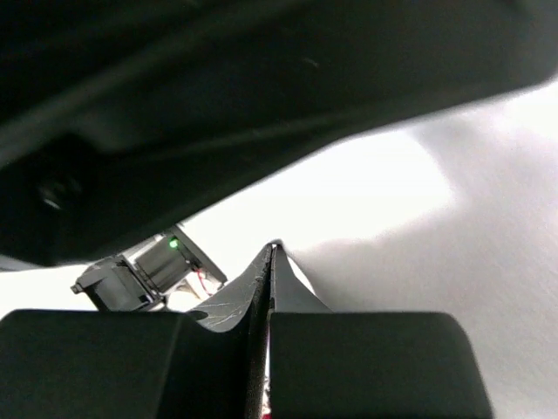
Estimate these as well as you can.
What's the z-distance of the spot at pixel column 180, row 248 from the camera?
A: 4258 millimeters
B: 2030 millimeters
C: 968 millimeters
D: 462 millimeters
D: 462 millimeters
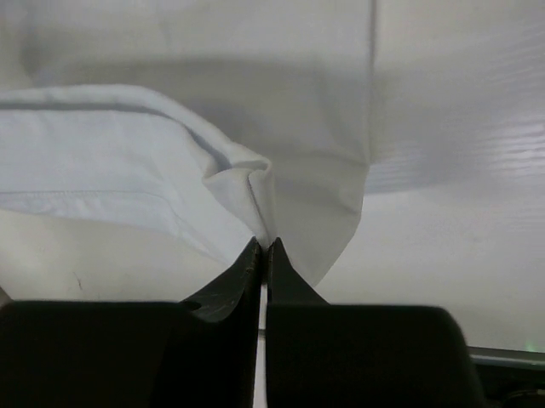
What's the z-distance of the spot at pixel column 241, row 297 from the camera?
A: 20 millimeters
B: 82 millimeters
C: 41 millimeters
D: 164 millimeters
B: 82 millimeters
